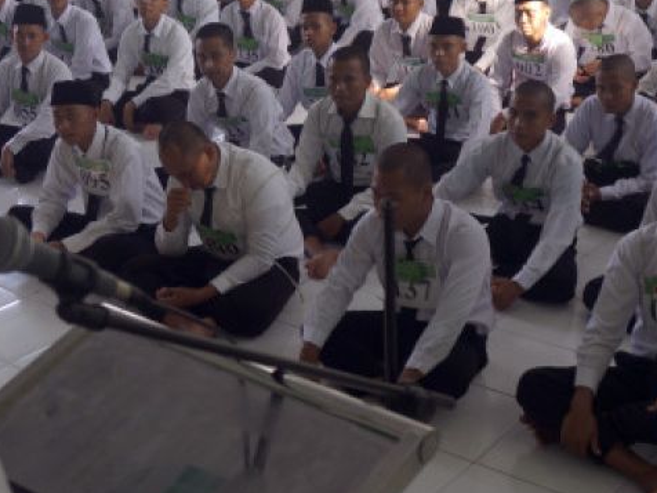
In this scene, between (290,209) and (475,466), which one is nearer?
(475,466)

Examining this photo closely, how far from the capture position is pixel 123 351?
1528 millimetres

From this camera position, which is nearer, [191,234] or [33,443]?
[33,443]

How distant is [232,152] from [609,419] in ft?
6.59

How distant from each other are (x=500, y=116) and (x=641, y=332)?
3.12m

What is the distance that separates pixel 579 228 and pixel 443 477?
1929mm

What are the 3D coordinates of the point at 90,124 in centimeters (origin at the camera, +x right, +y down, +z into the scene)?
(-113, -57, 504)

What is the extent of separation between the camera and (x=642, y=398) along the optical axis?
3.63 meters

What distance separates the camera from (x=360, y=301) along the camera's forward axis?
4815mm

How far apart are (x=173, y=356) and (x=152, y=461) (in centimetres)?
15

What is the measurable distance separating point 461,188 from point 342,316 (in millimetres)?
1368

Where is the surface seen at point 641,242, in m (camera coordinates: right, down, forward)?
(1.08, -0.01, 3.70)

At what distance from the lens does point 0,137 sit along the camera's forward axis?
6.90 m

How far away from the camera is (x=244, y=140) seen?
637 cm

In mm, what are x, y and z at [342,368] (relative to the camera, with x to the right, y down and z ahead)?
(55, 463, 4017)

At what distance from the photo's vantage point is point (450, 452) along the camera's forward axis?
364cm

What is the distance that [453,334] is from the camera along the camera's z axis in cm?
382

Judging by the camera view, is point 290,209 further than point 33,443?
Yes

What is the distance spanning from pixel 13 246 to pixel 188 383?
426 mm

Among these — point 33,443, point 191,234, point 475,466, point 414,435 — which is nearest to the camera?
point 414,435

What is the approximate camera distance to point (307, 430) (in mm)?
1304

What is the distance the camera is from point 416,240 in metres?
3.97

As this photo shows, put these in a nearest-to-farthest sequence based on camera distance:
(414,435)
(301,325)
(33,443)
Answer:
(414,435) < (33,443) < (301,325)
